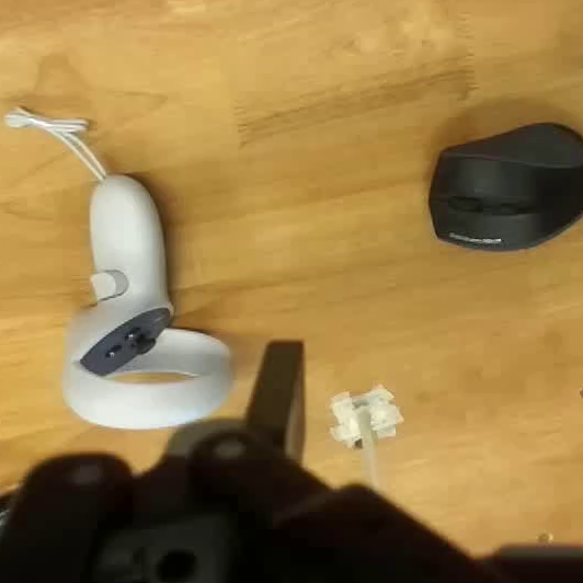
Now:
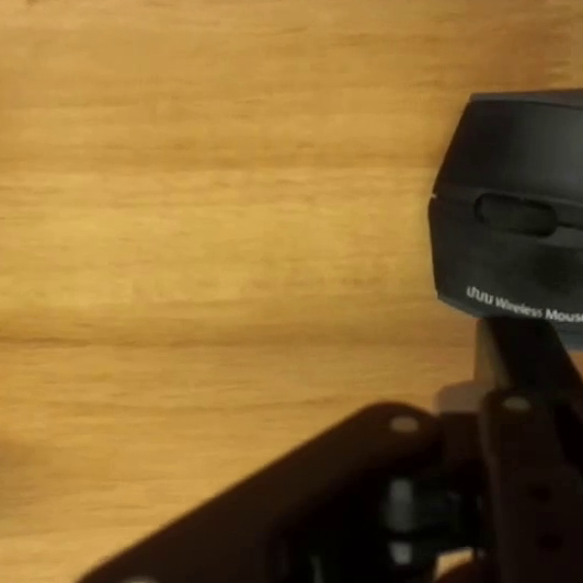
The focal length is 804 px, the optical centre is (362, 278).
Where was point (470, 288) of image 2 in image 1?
[451, 234]
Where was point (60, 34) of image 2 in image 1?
[257, 155]
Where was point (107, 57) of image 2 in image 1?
[278, 161]
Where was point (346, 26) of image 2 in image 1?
[380, 130]
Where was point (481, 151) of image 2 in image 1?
[448, 179]
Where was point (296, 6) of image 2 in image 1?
[357, 125]
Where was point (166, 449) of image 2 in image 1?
[323, 322]
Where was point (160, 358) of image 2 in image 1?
[316, 283]
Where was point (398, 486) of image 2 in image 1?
on the gripper
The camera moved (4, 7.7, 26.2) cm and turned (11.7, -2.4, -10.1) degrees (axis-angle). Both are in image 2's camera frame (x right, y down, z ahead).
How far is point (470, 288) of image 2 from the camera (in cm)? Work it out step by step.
Same point in image 1: (451, 234)
Lens distortion: small
With the camera's turn undone = (451, 234) rotated by (-11.7, 2.4, 10.1) degrees = (478, 418)
Disparity in y = 418 - 288 = 130 px
Pixels from centre = 418 - 278 = 140 px
Depth = (focal length × move down - pixels from centre × move ahead) / disparity = (804 × 7.7 - 140 × 26.2) / 130 = (6190.8 - 3668) / 130 = 2522.8 / 130 = 19.4 cm
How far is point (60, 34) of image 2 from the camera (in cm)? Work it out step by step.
Same point in image 1: (257, 155)
Lens distortion: small
With the camera's turn undone = (257, 155) rotated by (-11.7, 2.4, 10.1) degrees = (301, 306)
Disparity in y = 306 - 34 = 272 px
Pixels from centre = 306 - 278 = 28 px
Depth = (focal length × move down - pixels from centre × move ahead) / disparity = (804 × 7.7 - 28 × 26.2) / 272 = (6190.8 - 733.6) / 272 = 5457.2 / 272 = 20.1 cm
